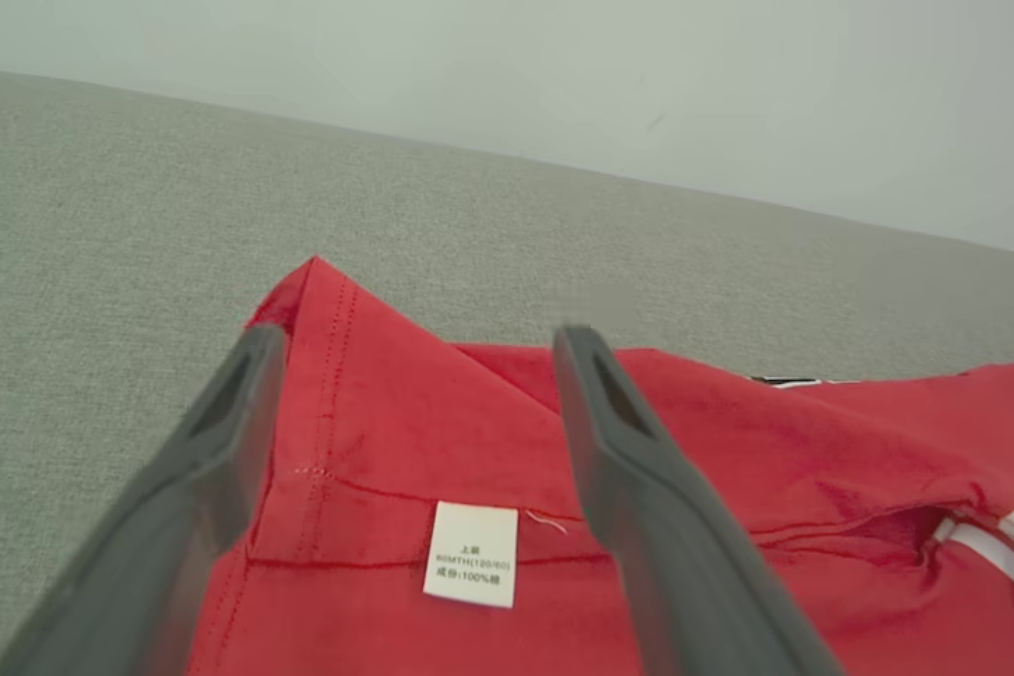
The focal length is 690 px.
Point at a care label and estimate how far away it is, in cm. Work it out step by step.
Pixel: (469, 553)
Opposite edges: (467, 602), (477, 506)
Size in the image = √((477 − 467)² + (602 − 506)²) = 97 px
Actual size ≈ 2.8 cm
Depth = focal length × actual size / size in the image = 690 × 2.8 / 97 = 19.9 cm
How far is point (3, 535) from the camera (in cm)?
18.9
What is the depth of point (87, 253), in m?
0.28
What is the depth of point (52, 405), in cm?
22.3
